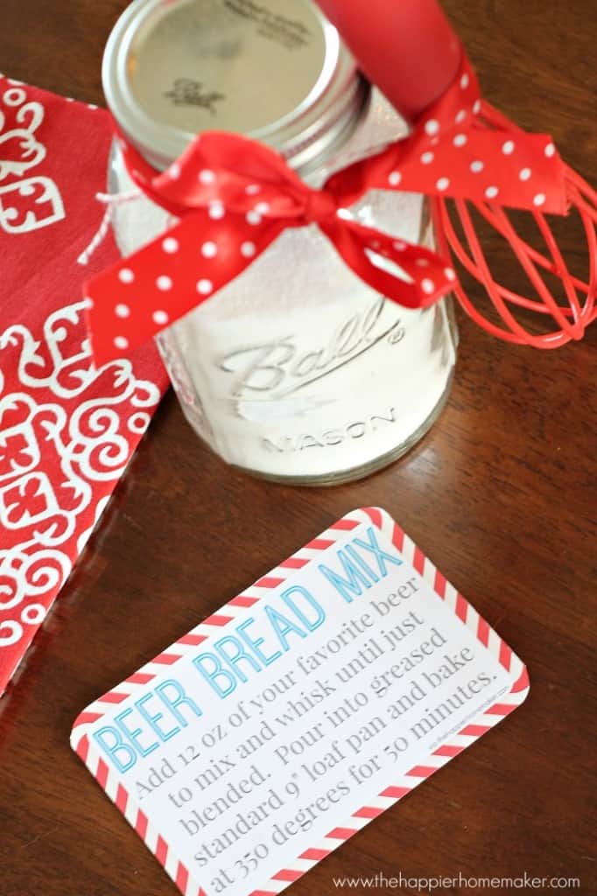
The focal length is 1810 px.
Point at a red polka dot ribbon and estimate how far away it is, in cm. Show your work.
Location: (276, 200)
Endpoints: (86, 287), (552, 143)
Apparent size = √((552 − 86)² + (287 − 143)²) = 488 px
True size ≈ 13.7 cm
Depth = focal length × true size / apparent size = 1810 × 13.7 / 488 = 50.8 cm
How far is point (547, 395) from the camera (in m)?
0.652
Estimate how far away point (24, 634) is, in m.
0.634
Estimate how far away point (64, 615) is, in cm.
64.2
